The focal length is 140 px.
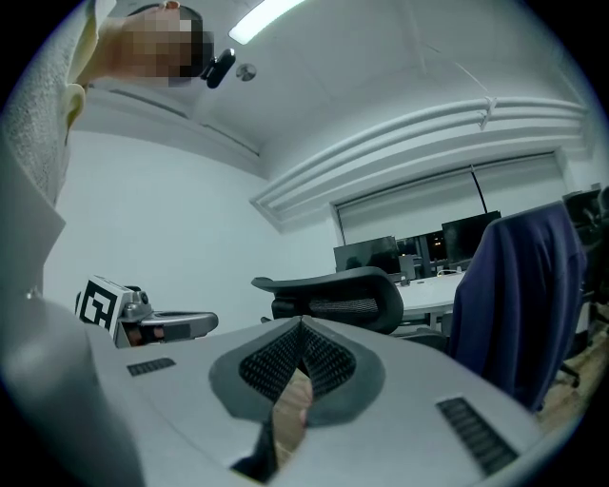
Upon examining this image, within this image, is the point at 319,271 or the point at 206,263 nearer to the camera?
the point at 206,263

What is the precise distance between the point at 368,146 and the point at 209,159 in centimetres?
175.6

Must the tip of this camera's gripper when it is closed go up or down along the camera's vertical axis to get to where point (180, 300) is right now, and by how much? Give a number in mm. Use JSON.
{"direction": "down", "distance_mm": 417}

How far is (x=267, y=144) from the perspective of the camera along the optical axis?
216.3 centimetres

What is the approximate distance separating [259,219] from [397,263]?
165.8cm

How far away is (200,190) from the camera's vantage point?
4.164ft

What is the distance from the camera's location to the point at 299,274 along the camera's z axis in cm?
193.6

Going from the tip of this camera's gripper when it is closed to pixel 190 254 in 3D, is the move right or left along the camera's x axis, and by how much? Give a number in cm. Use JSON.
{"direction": "left", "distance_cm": 101.9}

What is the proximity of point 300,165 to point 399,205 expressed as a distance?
1.182 metres

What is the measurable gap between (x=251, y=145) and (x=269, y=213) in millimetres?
1302

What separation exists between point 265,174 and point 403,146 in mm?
1942

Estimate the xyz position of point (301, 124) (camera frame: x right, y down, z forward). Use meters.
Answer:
(-0.045, -1.812, 1.792)

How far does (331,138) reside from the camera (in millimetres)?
1543

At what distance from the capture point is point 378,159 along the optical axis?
1256mm

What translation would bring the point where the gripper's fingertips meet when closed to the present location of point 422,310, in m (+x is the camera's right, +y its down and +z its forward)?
(0.691, 0.328, 0.540)

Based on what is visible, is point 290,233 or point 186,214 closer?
point 186,214

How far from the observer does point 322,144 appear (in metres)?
1.616

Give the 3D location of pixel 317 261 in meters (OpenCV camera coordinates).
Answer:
(0.166, 0.211, 1.801)

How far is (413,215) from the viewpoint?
4.482 ft

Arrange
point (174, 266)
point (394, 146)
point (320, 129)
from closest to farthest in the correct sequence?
point (174, 266) → point (394, 146) → point (320, 129)

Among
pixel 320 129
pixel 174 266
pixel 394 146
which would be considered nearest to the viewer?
pixel 174 266

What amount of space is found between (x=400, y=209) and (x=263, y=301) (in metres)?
1.905

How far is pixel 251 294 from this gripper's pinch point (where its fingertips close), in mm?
1588

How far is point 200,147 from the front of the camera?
4.322ft

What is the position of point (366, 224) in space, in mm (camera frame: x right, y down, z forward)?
(762, -238, 1660)

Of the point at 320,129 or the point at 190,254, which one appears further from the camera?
the point at 320,129

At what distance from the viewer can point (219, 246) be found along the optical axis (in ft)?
4.388
